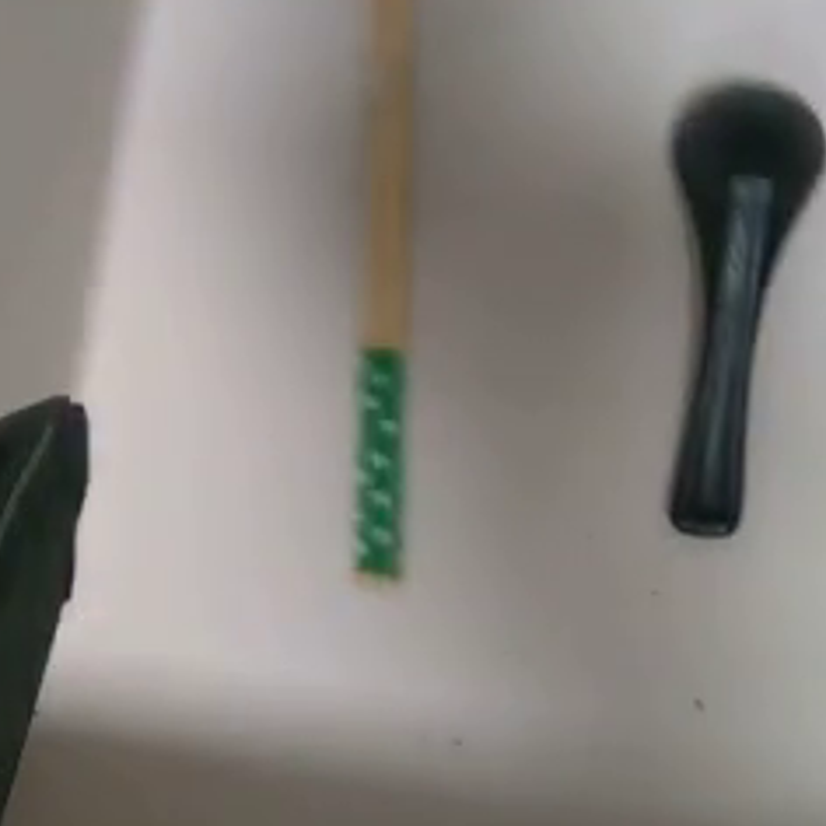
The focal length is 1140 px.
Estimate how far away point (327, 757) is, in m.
0.362
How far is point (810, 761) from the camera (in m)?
0.343
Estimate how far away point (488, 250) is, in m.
0.367
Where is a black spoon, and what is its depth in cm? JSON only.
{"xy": [747, 131], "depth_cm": 34.1}
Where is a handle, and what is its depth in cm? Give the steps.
Position in the image: (708, 467)
Edges: (702, 535), (738, 180)
Apparent span = sqrt((738 - 702)^2 + (535 - 180)^2) = 357 px
Actual span: about 10.7 cm
Depth = focal length * actual span / apparent span = 1140 * 10.7 / 357 = 34.2 cm
